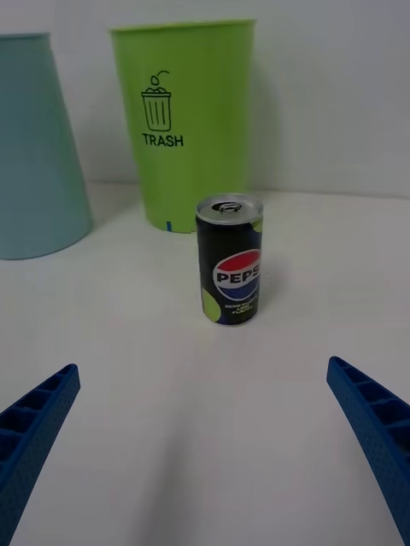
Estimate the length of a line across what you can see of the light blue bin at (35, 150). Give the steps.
True span ~ 23.3 cm
Edge pixels: (46, 33), (46, 254)
Apparent span = 254 - 33 = 221 px
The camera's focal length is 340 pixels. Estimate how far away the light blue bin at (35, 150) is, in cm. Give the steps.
Distance from the camera = focal length * true span / apparent span = 340 * 23.3 / 221 = 35.8 cm
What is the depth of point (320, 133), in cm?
46.9
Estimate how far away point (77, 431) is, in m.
0.22
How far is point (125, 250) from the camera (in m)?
0.41
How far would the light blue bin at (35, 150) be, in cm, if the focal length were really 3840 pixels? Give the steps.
Distance from the camera = focal length * true span / apparent span = 3840 * 23.3 / 221 = 404.9 cm
